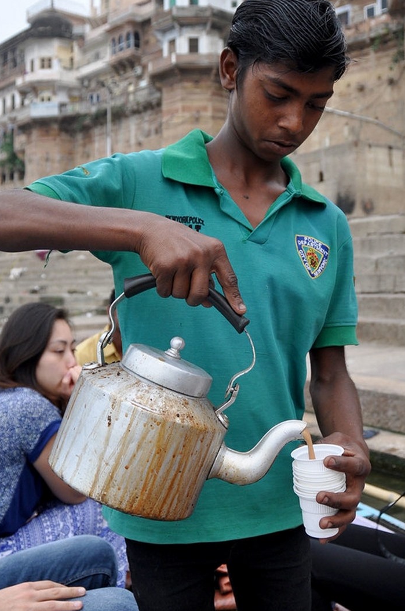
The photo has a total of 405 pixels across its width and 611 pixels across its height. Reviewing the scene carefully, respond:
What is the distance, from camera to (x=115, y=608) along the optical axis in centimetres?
168

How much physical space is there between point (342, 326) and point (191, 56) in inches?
1329

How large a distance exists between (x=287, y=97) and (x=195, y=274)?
0.50 meters

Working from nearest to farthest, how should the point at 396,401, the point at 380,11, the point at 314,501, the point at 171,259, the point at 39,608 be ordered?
the point at 171,259 → the point at 314,501 → the point at 39,608 → the point at 396,401 → the point at 380,11

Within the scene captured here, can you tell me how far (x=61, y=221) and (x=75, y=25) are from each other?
53546mm

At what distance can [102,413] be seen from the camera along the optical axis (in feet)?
3.54

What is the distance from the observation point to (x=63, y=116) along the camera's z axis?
4209 cm

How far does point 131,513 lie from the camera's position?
1092 millimetres

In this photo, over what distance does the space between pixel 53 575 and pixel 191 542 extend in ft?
2.90

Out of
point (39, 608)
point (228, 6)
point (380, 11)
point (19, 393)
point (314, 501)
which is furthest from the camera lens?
point (228, 6)

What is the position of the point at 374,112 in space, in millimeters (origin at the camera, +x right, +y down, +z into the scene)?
(7070, -7940, 26196)

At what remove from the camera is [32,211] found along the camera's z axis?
1.09 metres

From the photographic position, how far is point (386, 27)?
2571cm

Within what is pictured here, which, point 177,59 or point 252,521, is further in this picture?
point 177,59

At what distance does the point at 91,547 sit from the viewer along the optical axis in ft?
6.69

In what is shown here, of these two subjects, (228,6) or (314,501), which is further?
(228,6)

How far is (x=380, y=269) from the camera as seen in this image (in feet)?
33.4

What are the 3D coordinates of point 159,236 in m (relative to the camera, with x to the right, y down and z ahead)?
(-0.07, -0.11, 1.05)

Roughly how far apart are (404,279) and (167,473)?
9104mm

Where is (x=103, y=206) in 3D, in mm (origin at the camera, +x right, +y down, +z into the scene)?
(-195, -194, 1249)

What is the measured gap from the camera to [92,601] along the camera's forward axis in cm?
170

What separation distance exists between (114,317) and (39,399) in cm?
126

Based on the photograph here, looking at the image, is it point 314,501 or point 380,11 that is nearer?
point 314,501
